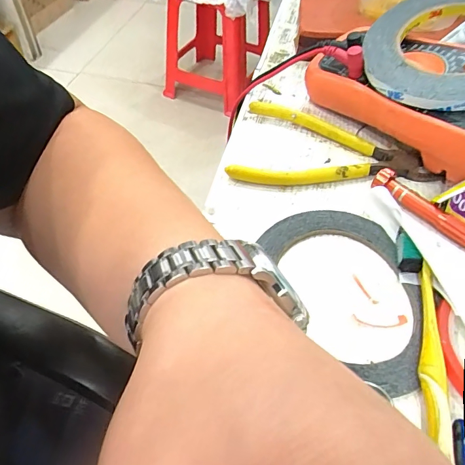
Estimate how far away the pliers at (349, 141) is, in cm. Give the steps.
Opposite edges: (225, 169), (443, 178)
True size parallel to the image plane ≈ 16.7 cm
Size in the image = √((443 - 225)² + (178 - 169)²) = 218 px
Focal length ≈ 410 px
Distance from the camera = focal length · true size / size in the image = 410 · 16.7 / 218 = 31.4 cm
